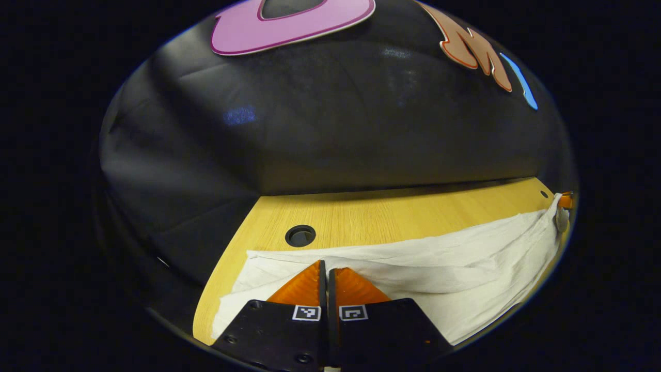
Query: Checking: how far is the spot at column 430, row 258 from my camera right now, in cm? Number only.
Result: 18.1
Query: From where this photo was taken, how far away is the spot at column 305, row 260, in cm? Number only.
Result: 21.0
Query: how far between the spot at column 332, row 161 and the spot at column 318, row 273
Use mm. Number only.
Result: 219
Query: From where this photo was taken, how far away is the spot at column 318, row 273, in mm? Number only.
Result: 125
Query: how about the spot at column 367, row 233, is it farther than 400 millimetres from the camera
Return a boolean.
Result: False
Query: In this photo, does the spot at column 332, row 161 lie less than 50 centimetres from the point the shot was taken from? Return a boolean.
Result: True
